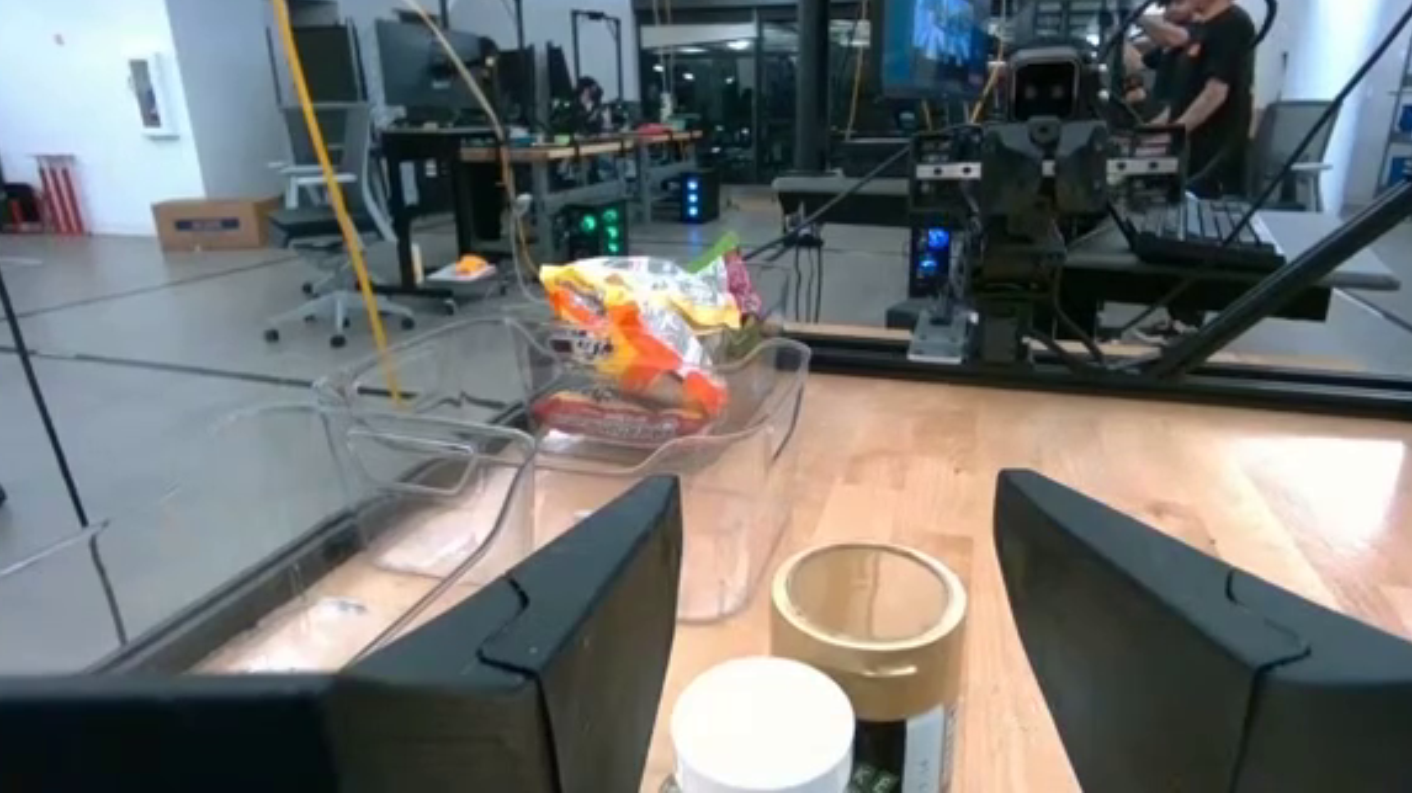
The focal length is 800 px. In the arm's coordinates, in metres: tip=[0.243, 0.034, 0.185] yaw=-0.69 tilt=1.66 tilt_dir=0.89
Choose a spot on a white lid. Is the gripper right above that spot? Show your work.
White lid: pixel (765, 717)
Where the gripper would land: below the picture
Error right in the picture ≈ -0.008 m
Error up in the picture ≈ 0.060 m
Picture right, in the arm's axes = (cos(yaw), sin(yaw)) = (cos(-0.69), sin(-0.69)) = (0.771, -0.637)
Picture up, in the arm's axes = (-sin(yaw), cos(yaw)) = (0.637, 0.771)
Move = error right × picture right + error up × picture up = -0.008 × (0.771, -0.637) + 0.060 × (0.637, 0.771) = (0.032, 0.051) m
Goal = tip + move = (0.243, 0.034) + (0.032, 0.051) = (0.275, 0.085) m
Distance to move = √(0.032² + 0.051²) = 0.060 m
Lined up (within 0.02 m)? 0.060 ≥ 0.02, so no
